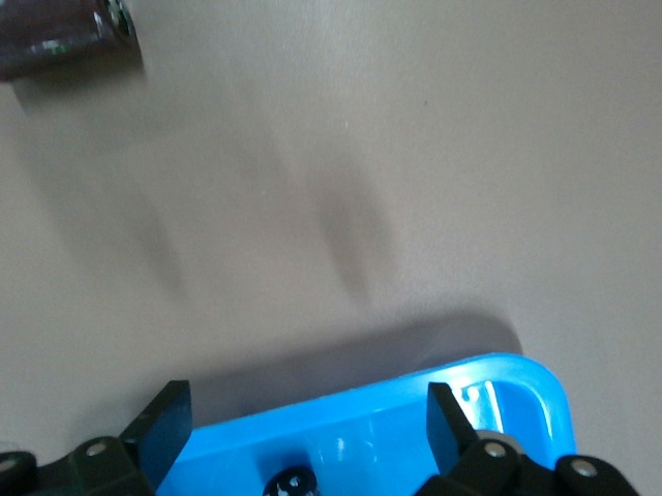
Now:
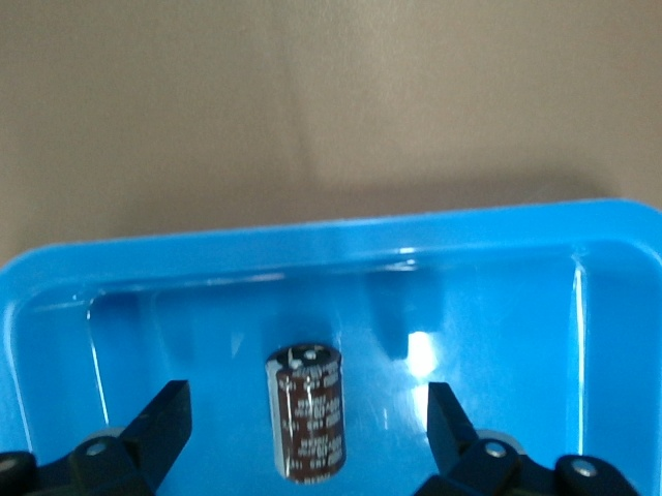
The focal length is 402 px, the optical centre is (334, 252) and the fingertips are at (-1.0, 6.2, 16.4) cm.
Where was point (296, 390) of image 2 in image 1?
out of view
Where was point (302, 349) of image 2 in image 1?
[288, 479]
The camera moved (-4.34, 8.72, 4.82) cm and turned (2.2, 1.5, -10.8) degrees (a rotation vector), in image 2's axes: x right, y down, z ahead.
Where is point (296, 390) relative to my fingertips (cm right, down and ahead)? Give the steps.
Match in image 1: out of view, so can't triangulate
Estimated depth ≈ 14.8 cm
Right of the camera = (x - centre x) × depth / focal length = (296 - 334) × 14.8 / 402 = -1.4 cm
Down from the camera = (y - centre y) × depth / focal length = (390 - 252) × 14.8 / 402 = 5.1 cm
From the fingertips = (right, down, depth) - fingertips = (-1.4, 5.1, 14.8) - (-1.0, 6.2, 16.4) = (-0.4, -1.1, -1.6) cm
If I closed now, would that point be between the fingertips? maybe
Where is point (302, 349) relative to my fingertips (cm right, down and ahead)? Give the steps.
Match in image 1: (288, 479)
Lens distortion: small
Corrected for the turn = (288, 479) rotated by (-2.2, -1.5, 10.8) degrees = (232, 487)
Shift in y = 487 - 349 = 138 px
Pixels from centre = 487 - 252 = 235 px
Depth = (focal length × move down - pixels from centre × move ahead) / shift = (402 × 8.72 - 235 × 4.82) / 138 = (3505.44 - 1132.7) / 138 = 2372.74 / 138 = 17.2 cm
Right of the camera = (x - centre x) × depth / focal length = (302 - 334) × 17.2 / 402 = -1.4 cm
Down from the camera = (y - centre y) × depth / focal length = (349 - 252) × 17.2 / 402 = 4.2 cm
From the fingertips = (right, down, depth) - fingertips = (-1.4, 4.2, 17.2) - (-1.0, 6.2, 16.4) = (-0.4, -2.0, 0.8) cm
If I closed now, would that point be between the fingertips? no
